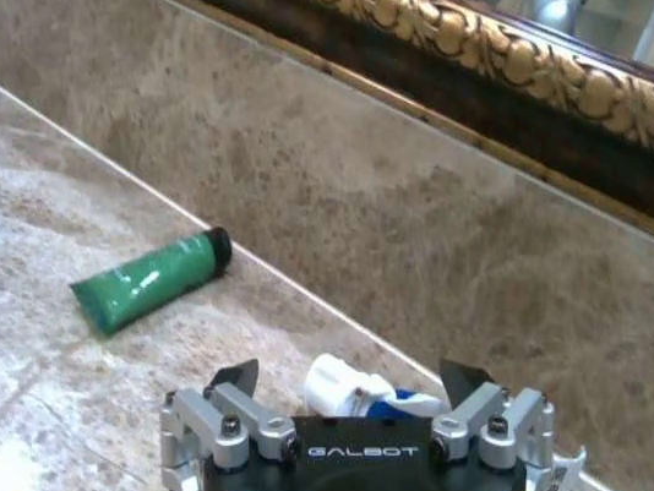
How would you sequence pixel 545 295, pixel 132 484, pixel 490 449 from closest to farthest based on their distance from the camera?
1. pixel 490 449
2. pixel 132 484
3. pixel 545 295

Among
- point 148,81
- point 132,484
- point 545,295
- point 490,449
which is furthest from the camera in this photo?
point 148,81

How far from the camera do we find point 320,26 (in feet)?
0.851

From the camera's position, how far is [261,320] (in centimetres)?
27.8

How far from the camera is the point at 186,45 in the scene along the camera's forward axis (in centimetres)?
30.9

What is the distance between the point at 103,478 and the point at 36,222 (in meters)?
0.176

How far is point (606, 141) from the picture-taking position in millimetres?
207

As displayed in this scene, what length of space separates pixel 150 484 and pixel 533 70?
0.243 meters

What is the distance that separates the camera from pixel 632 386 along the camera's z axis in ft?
0.774

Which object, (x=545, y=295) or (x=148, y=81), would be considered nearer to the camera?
(x=545, y=295)

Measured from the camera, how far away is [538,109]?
0.217 m

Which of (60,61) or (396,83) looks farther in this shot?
(60,61)

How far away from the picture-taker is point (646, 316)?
0.225 metres

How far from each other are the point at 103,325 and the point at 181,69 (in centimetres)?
16.4

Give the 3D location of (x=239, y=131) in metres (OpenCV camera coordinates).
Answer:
(-0.067, -0.066, 0.307)

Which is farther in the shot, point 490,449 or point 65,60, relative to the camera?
point 65,60

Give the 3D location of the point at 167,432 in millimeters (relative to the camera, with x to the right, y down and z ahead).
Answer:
(-59, 52, 149)

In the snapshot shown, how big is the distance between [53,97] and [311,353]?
1.056 ft

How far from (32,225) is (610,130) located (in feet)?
1.187

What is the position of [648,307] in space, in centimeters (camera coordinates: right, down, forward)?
(18.2, 2.7, 22.4)

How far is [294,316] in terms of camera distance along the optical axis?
29.1 centimetres

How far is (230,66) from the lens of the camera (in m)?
0.297

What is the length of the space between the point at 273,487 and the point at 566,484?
0.165 m
